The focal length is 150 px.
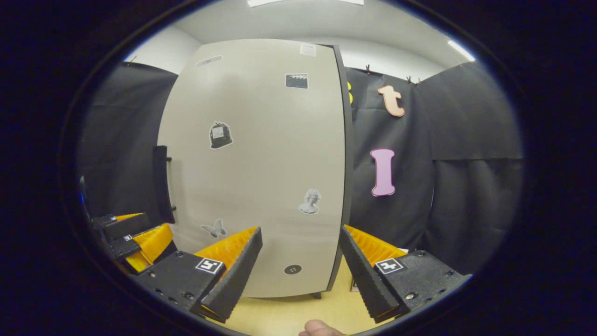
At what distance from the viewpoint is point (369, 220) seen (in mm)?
710

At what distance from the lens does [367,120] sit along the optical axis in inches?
27.48

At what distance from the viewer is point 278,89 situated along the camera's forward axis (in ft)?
0.696

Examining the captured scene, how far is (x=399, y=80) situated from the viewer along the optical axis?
0.675m

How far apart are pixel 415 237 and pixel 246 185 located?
3.661 feet

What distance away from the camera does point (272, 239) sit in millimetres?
215

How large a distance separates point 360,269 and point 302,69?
1.058 ft

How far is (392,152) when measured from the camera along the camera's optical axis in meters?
0.691

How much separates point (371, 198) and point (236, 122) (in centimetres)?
72.9

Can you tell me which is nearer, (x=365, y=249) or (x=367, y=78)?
(x=365, y=249)

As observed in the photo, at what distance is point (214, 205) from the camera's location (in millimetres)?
207

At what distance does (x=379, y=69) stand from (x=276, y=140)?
104.0 centimetres

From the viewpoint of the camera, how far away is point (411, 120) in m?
0.686

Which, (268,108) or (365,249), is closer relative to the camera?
(365,249)

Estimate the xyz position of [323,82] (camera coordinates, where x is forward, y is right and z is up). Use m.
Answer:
(0.215, 0.041, 0.174)

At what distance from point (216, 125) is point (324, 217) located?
0.240 metres

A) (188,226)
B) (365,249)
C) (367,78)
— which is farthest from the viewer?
(367,78)

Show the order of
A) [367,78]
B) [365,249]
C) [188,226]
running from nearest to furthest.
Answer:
[365,249] < [188,226] < [367,78]

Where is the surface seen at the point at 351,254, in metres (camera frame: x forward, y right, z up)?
(0.102, 0.043, -0.078)

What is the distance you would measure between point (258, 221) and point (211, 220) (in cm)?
8.4

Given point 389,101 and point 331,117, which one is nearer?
point 331,117

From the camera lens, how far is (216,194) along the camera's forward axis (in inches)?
8.14

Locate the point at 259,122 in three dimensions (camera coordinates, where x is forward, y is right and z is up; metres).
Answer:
(0.211, -0.062, 0.085)
